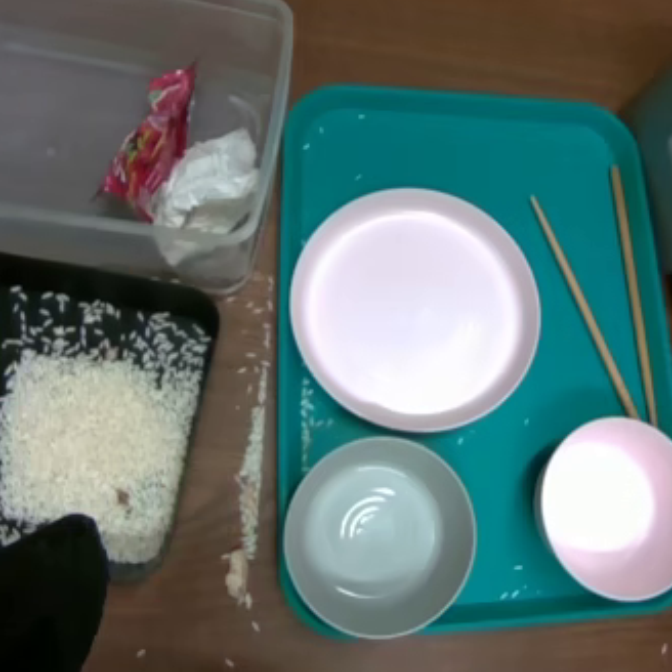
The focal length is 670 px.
The side of the gripper that the crinkled red foil wrapper at [152, 148] is on is the left.
The left-right offset of the white plate at [416, 316] with respect to the end effector is 0.008 m left.
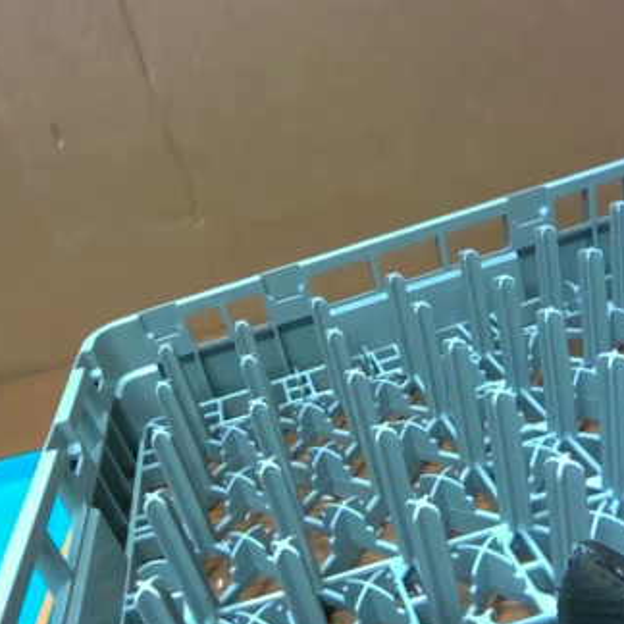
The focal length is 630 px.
The side of the gripper that the grey dish rack at [503, 424] is on is the right.
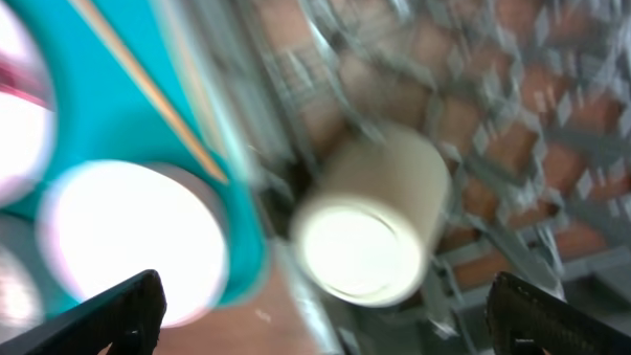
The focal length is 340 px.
The side of the gripper that the chopstick at [150, 86] is on is the left.
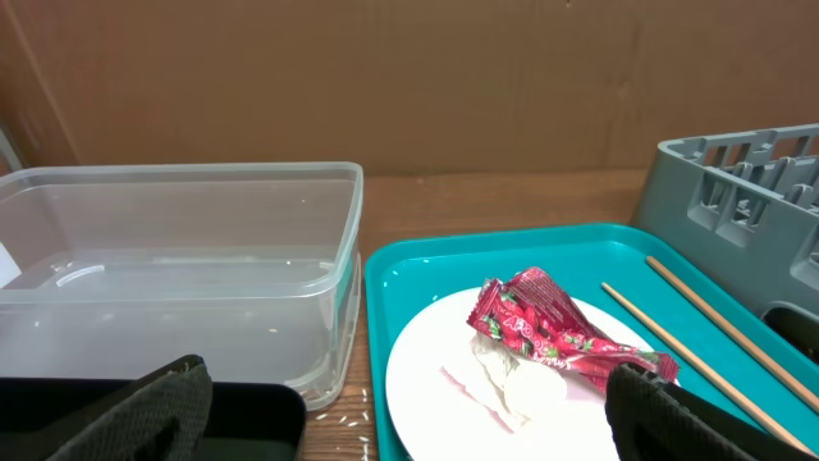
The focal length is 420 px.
The side of the gripper that the grey dish rack at [730, 202] is on is the right.
